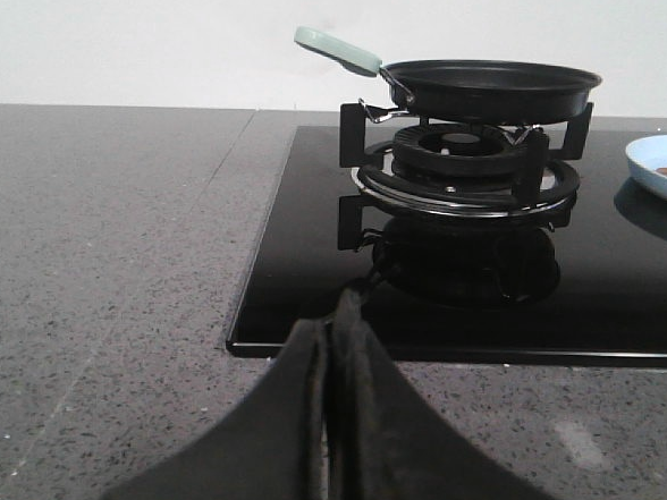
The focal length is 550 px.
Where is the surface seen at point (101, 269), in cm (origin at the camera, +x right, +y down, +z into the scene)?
(-13.6, 1.1, 32.9)

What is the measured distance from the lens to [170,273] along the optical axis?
324 millimetres

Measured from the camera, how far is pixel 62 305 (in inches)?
11.55

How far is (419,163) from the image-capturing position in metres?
0.421

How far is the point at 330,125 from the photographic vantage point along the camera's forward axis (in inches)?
25.64

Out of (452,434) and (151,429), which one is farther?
(151,429)

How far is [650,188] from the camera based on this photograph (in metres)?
0.426

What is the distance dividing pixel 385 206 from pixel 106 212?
0.203 meters

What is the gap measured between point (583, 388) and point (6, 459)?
0.226m

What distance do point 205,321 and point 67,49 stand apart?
21.93 inches

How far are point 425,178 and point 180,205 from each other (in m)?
0.186

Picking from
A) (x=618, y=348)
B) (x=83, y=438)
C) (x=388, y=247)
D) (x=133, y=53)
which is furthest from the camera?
(x=133, y=53)

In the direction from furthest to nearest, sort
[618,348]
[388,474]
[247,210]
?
[247,210] > [618,348] > [388,474]

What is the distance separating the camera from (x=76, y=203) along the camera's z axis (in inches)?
16.62

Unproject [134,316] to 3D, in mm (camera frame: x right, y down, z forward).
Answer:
(-100, 34, 284)

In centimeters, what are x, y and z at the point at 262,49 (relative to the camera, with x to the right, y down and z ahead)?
(-8.7, -24.8, 68.2)

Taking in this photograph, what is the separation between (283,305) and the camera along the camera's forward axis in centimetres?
28.9

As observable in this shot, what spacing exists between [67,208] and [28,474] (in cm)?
25.9

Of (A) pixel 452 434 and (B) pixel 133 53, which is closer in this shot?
(A) pixel 452 434

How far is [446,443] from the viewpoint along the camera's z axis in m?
0.073

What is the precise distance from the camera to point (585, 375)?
0.247 m

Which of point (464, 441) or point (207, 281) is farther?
point (207, 281)

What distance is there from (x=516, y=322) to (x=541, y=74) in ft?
0.942
